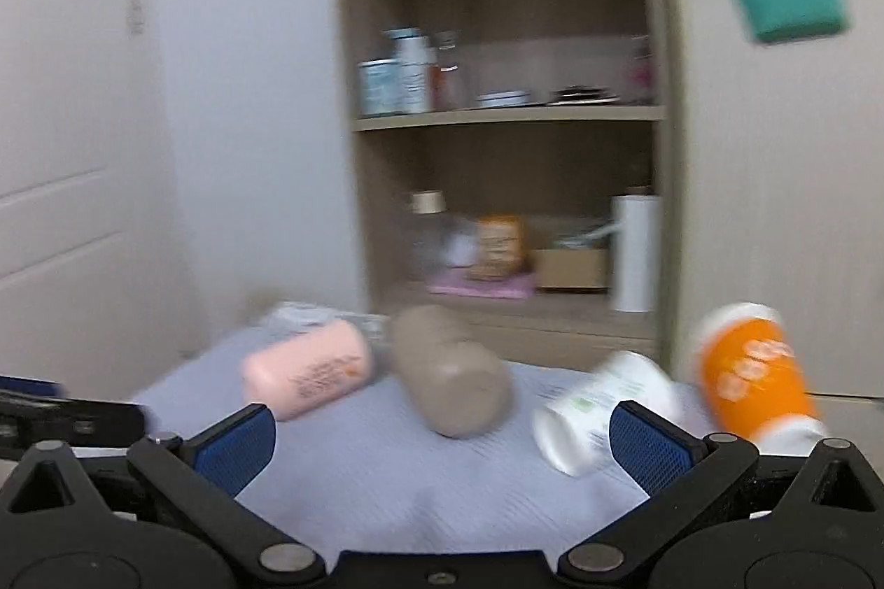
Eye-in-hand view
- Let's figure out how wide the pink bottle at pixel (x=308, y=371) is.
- Approximately 6.1 centimeters.
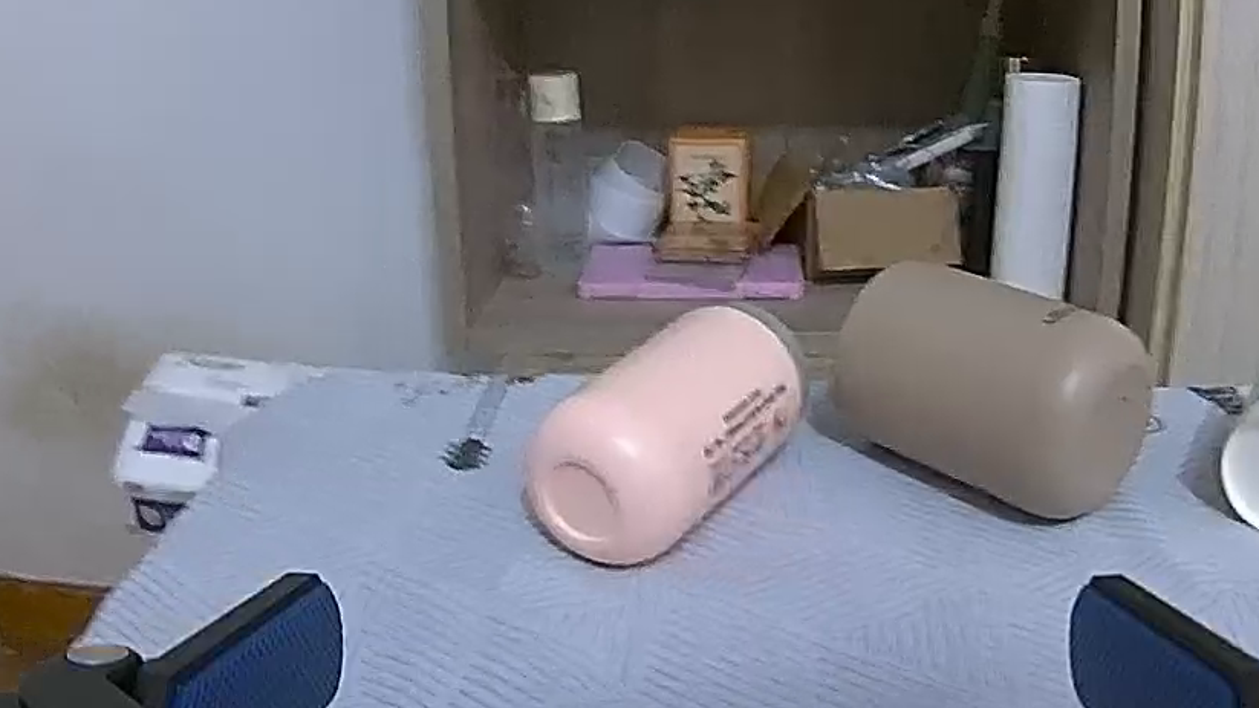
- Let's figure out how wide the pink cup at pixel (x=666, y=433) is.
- Approximately 5.8 centimeters.
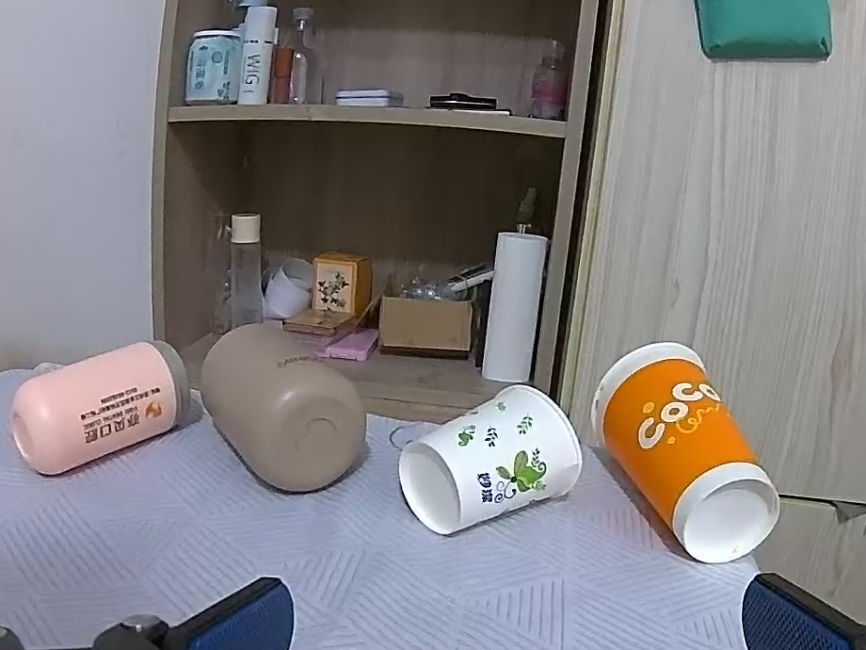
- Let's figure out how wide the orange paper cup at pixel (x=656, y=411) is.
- Approximately 6.9 centimeters.
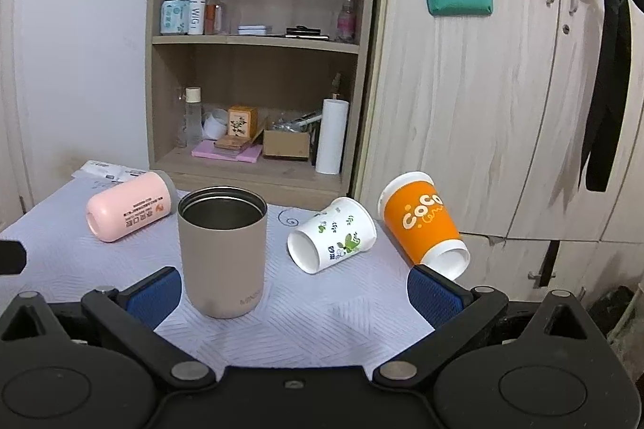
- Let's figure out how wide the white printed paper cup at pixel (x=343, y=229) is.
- Approximately 5.6 centimeters.
